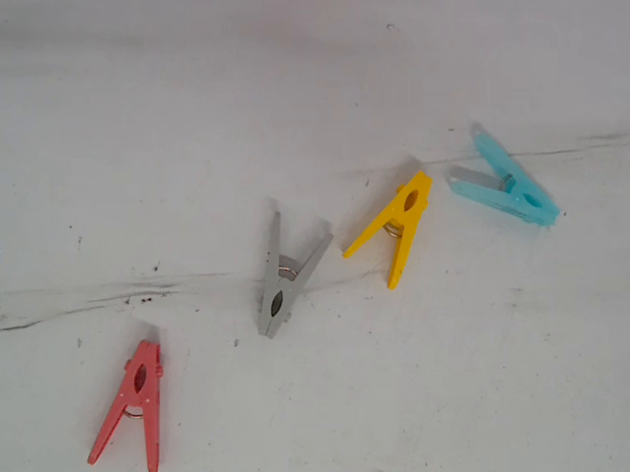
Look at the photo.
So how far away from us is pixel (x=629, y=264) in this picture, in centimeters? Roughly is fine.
around 31 centimeters
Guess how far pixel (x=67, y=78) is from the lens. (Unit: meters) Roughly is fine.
around 0.28 meters
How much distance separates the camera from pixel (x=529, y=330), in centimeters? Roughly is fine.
around 29 centimeters
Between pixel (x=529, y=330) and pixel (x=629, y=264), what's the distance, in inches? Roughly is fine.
around 3 inches
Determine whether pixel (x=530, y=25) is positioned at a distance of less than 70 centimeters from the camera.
yep
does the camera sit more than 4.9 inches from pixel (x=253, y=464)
yep
